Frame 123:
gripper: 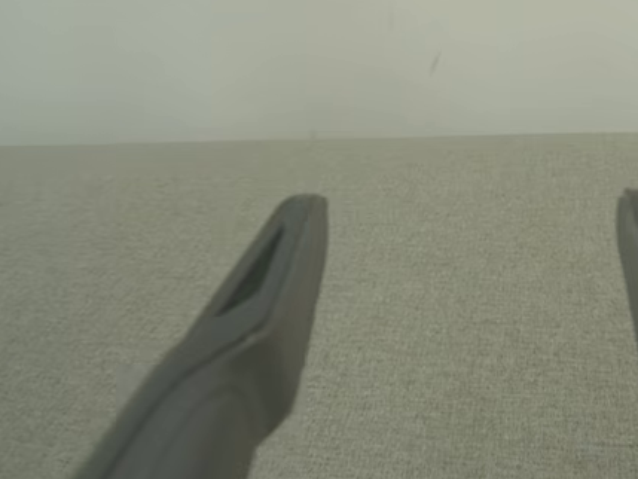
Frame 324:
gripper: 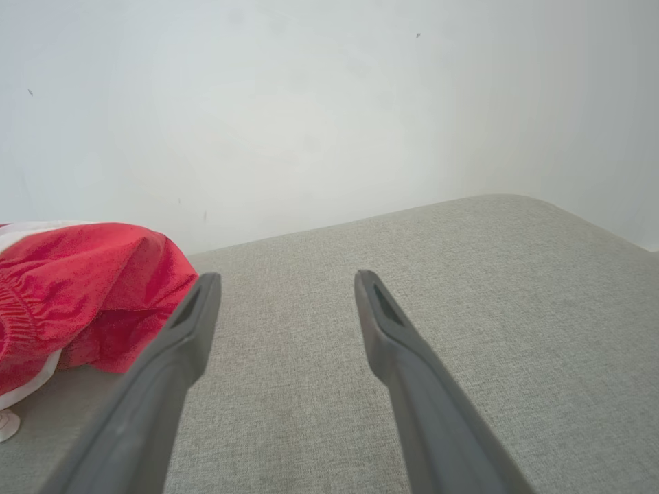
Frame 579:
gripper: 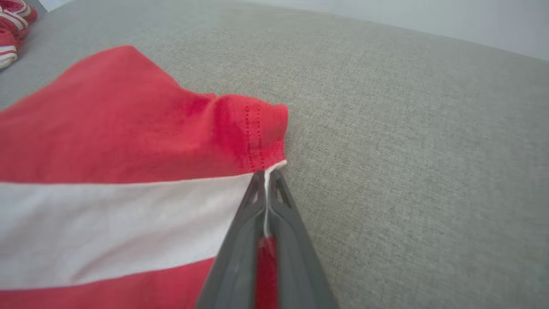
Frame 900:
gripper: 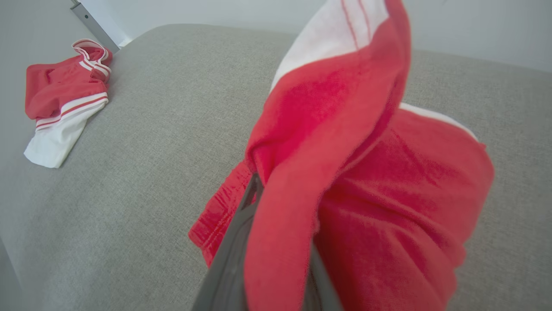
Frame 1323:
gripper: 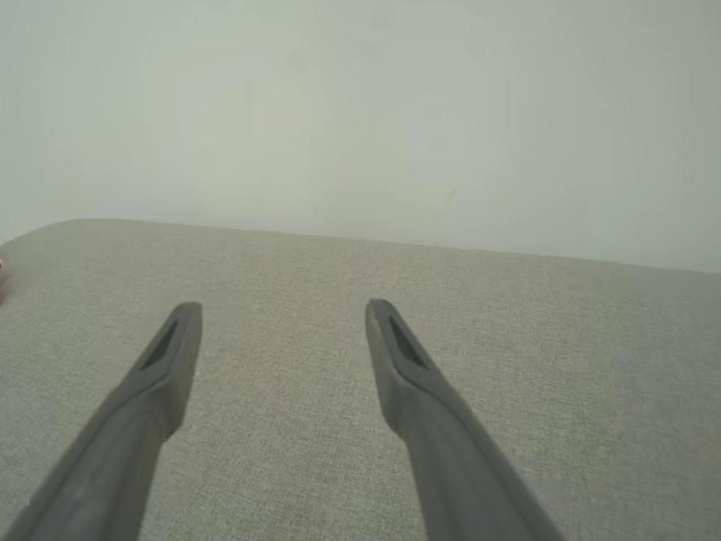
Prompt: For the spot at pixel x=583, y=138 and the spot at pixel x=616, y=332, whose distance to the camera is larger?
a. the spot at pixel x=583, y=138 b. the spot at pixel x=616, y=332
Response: a

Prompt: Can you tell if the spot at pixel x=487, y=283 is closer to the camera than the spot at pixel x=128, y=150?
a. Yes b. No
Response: a

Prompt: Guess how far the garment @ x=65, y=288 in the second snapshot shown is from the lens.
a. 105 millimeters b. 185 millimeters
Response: b

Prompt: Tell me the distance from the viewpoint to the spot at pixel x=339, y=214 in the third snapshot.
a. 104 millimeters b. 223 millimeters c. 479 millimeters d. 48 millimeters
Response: a

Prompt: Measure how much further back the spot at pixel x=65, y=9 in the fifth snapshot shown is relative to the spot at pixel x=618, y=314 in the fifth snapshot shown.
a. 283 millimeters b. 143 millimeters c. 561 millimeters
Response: a

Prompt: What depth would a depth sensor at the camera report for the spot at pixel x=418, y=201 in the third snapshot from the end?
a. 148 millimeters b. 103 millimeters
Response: b

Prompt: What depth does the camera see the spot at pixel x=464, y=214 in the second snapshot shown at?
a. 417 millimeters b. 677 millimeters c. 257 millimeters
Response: a

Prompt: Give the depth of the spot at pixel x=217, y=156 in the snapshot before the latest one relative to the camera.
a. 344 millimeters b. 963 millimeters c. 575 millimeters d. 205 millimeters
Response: d

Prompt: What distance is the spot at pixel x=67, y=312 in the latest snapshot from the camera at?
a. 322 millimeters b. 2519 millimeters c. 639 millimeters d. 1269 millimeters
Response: a

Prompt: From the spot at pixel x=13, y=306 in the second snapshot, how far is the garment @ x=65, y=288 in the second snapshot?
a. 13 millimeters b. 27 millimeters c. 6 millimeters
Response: b

